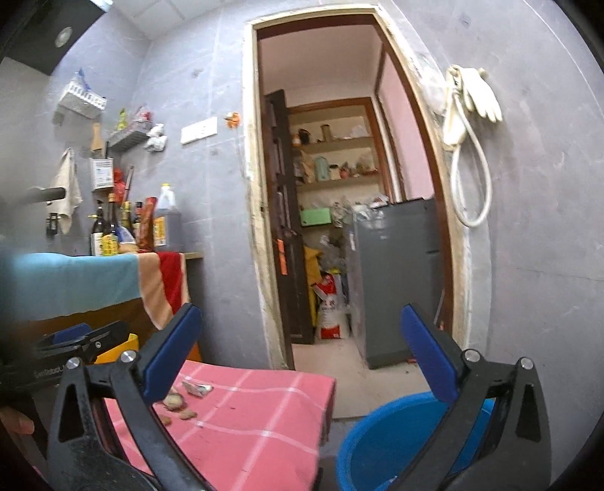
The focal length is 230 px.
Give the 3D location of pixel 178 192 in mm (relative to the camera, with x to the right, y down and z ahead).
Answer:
(-475, -191, 827)

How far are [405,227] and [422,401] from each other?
890 mm

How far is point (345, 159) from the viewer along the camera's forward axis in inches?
80.51

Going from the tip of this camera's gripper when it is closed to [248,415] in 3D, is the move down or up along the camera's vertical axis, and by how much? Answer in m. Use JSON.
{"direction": "down", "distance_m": 0.199}

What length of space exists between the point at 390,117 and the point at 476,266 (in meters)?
1.47

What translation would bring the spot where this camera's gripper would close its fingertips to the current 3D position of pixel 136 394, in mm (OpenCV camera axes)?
(-51, 12, -82)

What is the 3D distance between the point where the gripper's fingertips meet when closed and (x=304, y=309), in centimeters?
150.4

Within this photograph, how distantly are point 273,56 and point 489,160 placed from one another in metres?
1.80

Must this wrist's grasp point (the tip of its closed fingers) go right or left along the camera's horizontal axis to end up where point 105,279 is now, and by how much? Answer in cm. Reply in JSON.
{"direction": "left", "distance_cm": 42.5}

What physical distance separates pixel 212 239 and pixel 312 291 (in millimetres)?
1036

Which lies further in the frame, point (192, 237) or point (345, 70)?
point (345, 70)

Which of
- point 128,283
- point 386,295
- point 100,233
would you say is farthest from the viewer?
point 386,295

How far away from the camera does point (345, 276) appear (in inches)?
64.46

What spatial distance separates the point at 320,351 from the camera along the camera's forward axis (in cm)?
140.2

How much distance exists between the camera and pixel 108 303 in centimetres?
38.4

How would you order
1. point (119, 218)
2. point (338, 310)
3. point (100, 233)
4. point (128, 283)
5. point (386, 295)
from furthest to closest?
point (338, 310)
point (386, 295)
point (119, 218)
point (100, 233)
point (128, 283)

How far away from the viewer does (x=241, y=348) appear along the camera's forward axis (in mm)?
778

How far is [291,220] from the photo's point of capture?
1.60 meters

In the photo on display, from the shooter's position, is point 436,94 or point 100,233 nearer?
point 436,94

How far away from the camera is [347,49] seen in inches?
56.61

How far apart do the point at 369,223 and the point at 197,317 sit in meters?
1.04

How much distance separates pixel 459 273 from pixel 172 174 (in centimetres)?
117.3

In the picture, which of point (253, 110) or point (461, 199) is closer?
point (461, 199)

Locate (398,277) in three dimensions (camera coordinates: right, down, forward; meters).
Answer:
(0.488, 0.182, 1.042)

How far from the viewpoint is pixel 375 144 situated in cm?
189.2

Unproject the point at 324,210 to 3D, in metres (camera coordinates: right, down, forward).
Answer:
(0.220, -0.241, 1.871)

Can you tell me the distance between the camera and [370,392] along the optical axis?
2.831 ft
